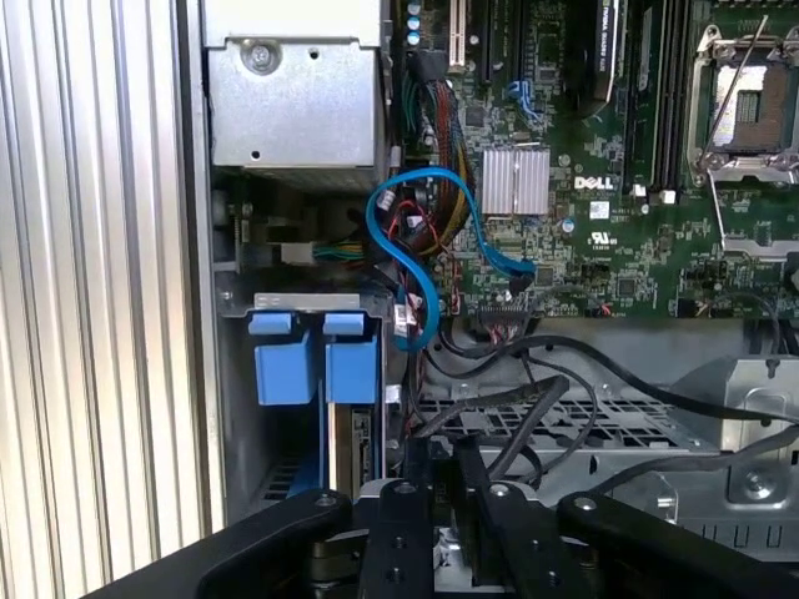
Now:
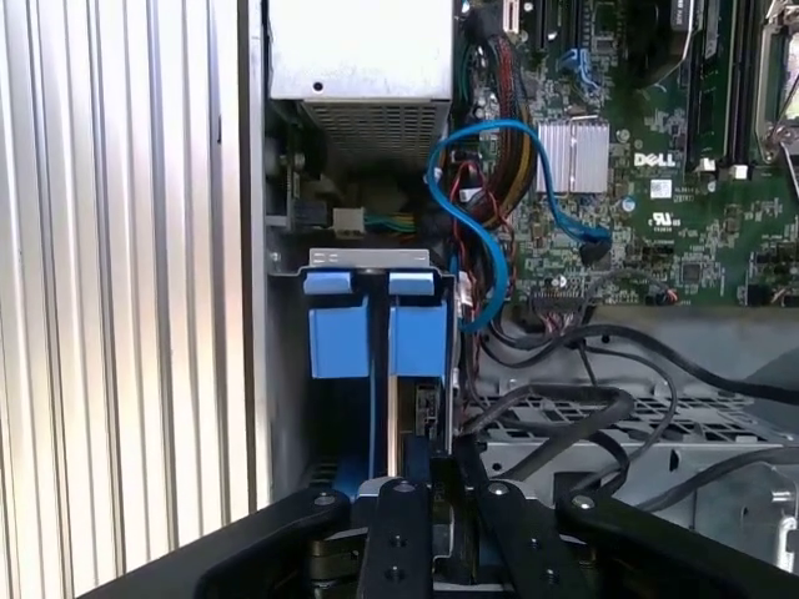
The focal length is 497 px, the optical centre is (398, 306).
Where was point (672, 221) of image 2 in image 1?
[609, 240]
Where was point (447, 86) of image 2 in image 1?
[370, 153]
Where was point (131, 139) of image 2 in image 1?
[102, 160]
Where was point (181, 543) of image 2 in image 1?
[161, 533]
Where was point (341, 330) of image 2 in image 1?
[284, 364]
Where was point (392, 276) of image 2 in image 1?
[328, 317]
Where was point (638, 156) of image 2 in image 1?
[578, 179]
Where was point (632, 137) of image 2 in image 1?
[572, 162]
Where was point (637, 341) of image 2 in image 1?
[578, 349]
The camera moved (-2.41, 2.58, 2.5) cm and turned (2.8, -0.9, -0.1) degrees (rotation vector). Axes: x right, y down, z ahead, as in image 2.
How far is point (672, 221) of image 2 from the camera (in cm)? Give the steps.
Same point in image 1: (609, 240)
Lens distortion: small
With the camera's turn undone = (609, 240) rotated by (-2.8, 0.9, 0.1) degrees = (617, 265)
Shift in x = 617 - 672 = -55 px
Pixels from centre = 617 - 398 = 219 px
Depth = (focal length * move right - pixels from centre * move ahead) / shift = (497 * (-2.41) - 219 * 2.5) / (-55) = (-1197.77 - 547.5) / (-55) = -1745.27 / (-55) = 31.7 cm
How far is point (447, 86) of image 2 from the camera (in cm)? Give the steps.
Same point in image 1: (370, 153)
Lens distortion: small
With the camera's turn undone = (370, 153) rotated by (-2.8, 0.9, 0.1) degrees = (378, 179)
Shift in y = 179 - 86 = 93 px
Pixels from centre = 179 - 306 = -127 px
Depth = (focal length * move down - pixels from centre * move ahead) / shift = (497 * 2.58 - (-127) * 2.5) / 93 = (1282.26 - (-317.5)) / 93 = 1599.76 / 93 = 17.2 cm
